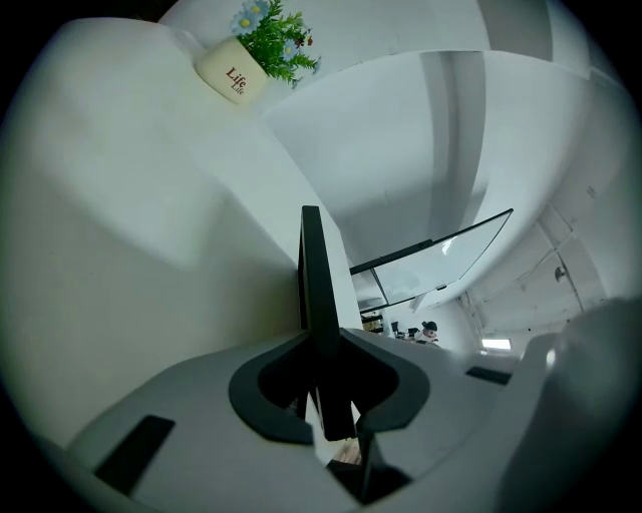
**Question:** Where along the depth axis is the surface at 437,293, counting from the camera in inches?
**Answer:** 91.6 inches

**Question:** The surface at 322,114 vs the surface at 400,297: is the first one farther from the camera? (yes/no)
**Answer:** no

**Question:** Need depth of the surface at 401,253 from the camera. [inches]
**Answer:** 26.3 inches

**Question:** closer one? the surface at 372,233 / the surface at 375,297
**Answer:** the surface at 372,233

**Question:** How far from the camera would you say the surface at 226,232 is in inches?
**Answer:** 4.5 inches

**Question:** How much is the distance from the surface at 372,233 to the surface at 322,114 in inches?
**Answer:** 28.5 inches

